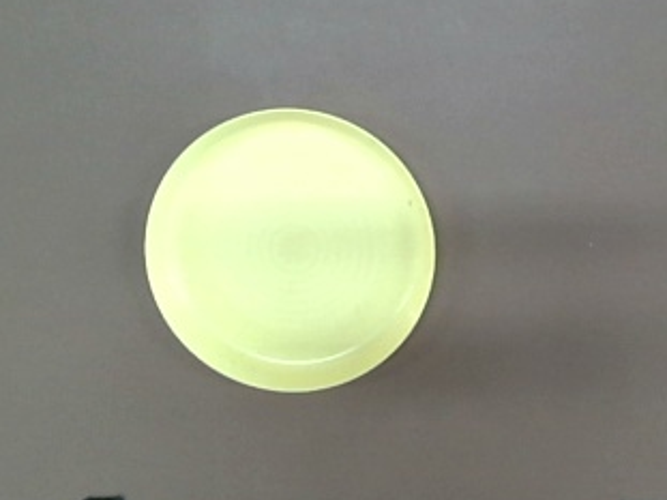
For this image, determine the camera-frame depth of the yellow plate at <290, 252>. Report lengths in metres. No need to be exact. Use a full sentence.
Measured from the camera, the yellow plate at <290, 252> is 0.55 m away.
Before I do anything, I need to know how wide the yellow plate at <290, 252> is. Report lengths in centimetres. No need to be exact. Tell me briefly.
Edge to edge, the yellow plate at <290, 252> spans 19 cm.
